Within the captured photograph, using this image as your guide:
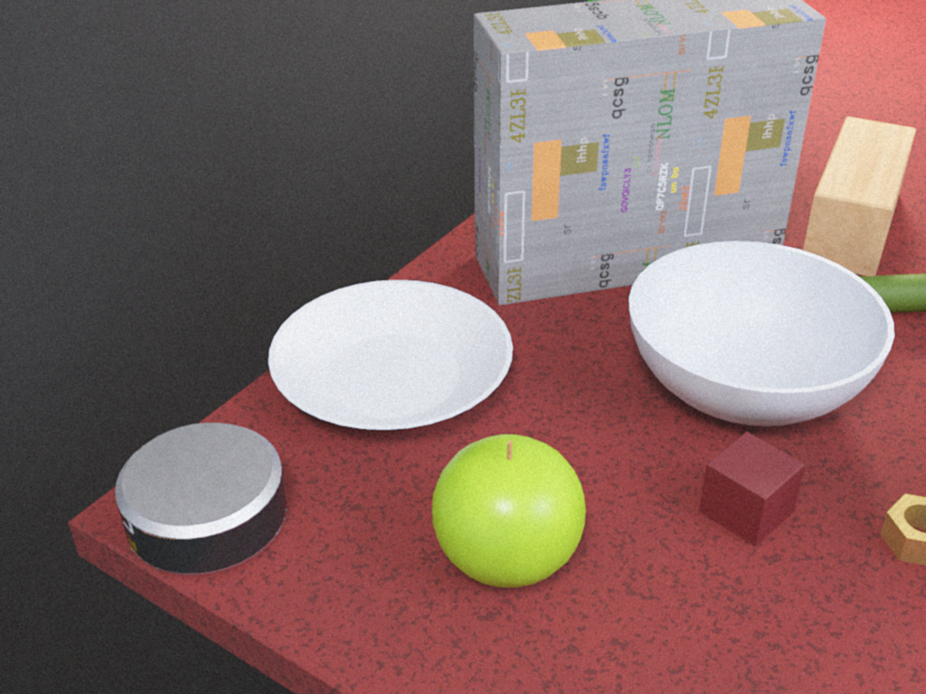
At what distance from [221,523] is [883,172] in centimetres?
51.5

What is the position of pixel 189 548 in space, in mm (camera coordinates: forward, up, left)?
(555, -100, 135)

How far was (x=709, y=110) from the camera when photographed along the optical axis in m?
0.704

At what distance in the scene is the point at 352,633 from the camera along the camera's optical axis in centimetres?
54.1

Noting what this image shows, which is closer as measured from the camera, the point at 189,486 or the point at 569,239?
the point at 189,486

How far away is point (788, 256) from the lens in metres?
0.707

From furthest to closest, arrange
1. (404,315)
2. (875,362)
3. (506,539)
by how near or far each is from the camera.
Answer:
(404,315) → (875,362) → (506,539)

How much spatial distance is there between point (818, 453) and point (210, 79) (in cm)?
61.4

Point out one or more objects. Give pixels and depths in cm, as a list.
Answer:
- block [751,488]: 56.6 cm
- can [202,498]: 56.6 cm

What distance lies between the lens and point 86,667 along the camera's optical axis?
1.108 m

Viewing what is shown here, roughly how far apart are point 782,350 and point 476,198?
229 millimetres

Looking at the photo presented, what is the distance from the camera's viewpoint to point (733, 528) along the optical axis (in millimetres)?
587

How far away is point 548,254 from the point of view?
29.13 inches

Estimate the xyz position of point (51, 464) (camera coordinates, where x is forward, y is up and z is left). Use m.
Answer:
(0.975, -0.103, 0.358)

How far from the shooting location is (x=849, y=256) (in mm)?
774

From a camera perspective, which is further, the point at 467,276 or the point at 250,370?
the point at 250,370

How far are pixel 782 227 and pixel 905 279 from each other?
90mm

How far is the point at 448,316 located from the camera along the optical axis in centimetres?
72.3
